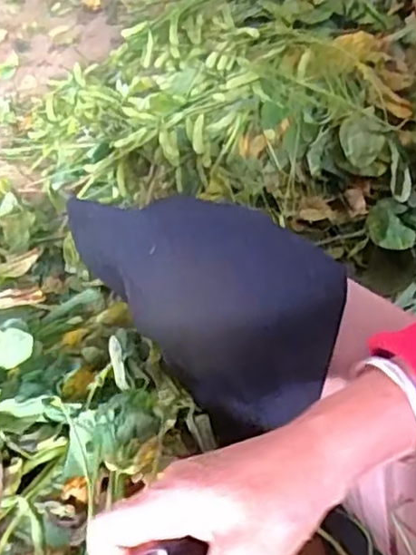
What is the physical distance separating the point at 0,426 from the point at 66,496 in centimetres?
7.8

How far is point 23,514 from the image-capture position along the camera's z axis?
50.4cm

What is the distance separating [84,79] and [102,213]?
598 mm

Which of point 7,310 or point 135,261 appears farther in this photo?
point 7,310

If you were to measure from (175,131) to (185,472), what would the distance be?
2.179 feet

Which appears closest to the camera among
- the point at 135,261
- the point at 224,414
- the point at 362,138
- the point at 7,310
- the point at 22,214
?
the point at 135,261

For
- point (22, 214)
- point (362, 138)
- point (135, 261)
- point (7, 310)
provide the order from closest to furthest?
point (135, 261)
point (7, 310)
point (362, 138)
point (22, 214)

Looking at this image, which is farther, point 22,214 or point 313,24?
point 22,214

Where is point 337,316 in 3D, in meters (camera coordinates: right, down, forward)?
(0.088, 0.025, 0.454)

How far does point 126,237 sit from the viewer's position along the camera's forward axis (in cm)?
47.4

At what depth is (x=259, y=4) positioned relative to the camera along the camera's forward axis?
37.69 inches

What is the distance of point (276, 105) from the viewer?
0.91 metres

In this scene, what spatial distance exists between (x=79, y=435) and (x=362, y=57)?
67.7 centimetres

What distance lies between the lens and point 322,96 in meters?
0.90

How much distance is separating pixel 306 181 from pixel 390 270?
189 millimetres

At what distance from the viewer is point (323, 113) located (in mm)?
904

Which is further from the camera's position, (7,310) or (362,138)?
(362,138)

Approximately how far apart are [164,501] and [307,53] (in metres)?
0.76

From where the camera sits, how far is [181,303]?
1.491ft

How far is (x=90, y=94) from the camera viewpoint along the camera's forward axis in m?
1.00

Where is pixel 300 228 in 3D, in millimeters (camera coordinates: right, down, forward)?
(132, -71, 944)

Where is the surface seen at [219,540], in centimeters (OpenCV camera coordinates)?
(0.5, 11.8, 30.4)

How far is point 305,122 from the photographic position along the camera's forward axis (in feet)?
2.92
